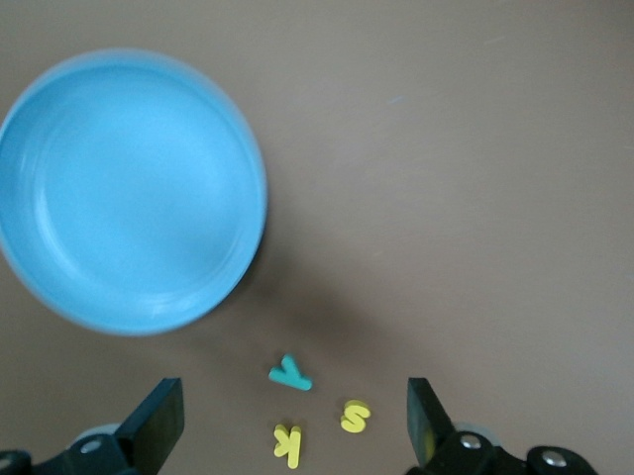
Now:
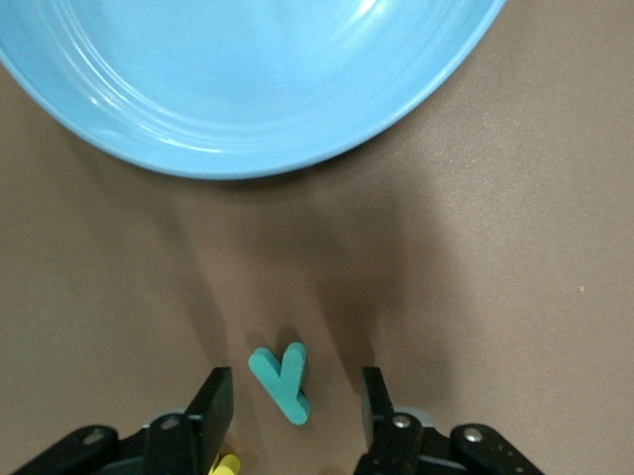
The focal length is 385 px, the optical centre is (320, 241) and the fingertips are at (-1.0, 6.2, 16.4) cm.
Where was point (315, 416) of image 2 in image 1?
[317, 381]
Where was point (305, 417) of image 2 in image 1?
[310, 384]
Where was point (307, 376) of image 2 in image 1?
[301, 365]
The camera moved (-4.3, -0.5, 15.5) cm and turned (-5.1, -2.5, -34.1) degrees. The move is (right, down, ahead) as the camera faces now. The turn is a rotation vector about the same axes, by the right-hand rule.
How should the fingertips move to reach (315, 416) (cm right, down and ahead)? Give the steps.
In image 1: (317, 381)
Lens distortion: small
Corrected for the turn = (317, 381) rotated by (5.1, 2.5, 34.1) degrees = (267, 325)
Shift in y = 325 − 416 = -91 px
Pixels from centre = 325 − 241 = 84 px
Depth = (focal length × move down − pixels from centre × move ahead) ÷ shift = (385 × (-0.5) − 84 × 15.5) ÷ (-91) = (-192.5 − 1302) ÷ (-91) = -1494.5 ÷ (-91) = 16.4 cm
Right of the camera = (x − centre x) × depth ÷ focal length = (315 − 320) × 16.4 ÷ 385 = -0.2 cm
Down from the camera = (y − centre y) × depth ÷ focal length = (416 − 241) × 16.4 ÷ 385 = 7.5 cm
From the fingertips = (right, down, depth) − fingertips = (-0.2, 7.5, 16.4) − (-1.0, 6.2, 16.4) = (0.8, 1.3, 0.0) cm
Is that point where the fingertips would close? maybe
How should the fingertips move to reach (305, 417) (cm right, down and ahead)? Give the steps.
In image 1: (310, 384)
Lens distortion: small
Corrected for the turn = (310, 384) rotated by (5.1, 2.5, 34.1) degrees = (260, 323)
Shift in y = 323 − 417 = -94 px
Pixels from centre = 323 − 241 = 82 px
Depth = (focal length × move down − pixels from centre × move ahead) ÷ shift = (385 × (-0.5) − 82 × 15.5) ÷ (-94) = (-192.5 − 1271) ÷ (-94) = -1463.5 ÷ (-94) = 15.6 cm
Right of the camera = (x − centre x) × depth ÷ focal length = (305 − 320) × 15.6 ÷ 385 = -0.6 cm
Down from the camera = (y − centre y) × depth ÷ focal length = (417 − 241) × 15.6 ÷ 385 = 7.1 cm
From the fingertips = (right, down, depth) − fingertips = (-0.6, 7.1, 15.6) − (-1.0, 6.2, 16.4) = (0.4, 0.9, -0.8) cm
Is that point where the fingertips would close? yes
